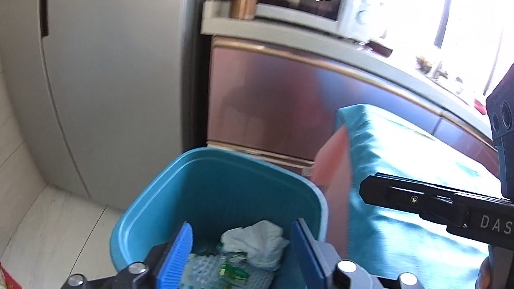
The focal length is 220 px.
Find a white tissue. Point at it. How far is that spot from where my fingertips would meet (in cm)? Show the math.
Where the fingertips would meet: pixel (240, 225), depth: about 13.1 cm
White tissue: pixel (257, 244), depth: about 29.5 cm
Ahead = object depth - fingertip depth = 29.5 - 13.1 = 16.4 cm
Right of the fingertips: about 2.3 cm
Down from the fingertips: about 7.2 cm
Distance = sqrt(ahead^2 + right^2 + down^2) = sqrt(16.4^2 + 2.3^2 + 7.2^2) = 18.1 cm
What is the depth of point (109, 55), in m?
0.43
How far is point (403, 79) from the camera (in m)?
0.44
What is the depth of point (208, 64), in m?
0.57
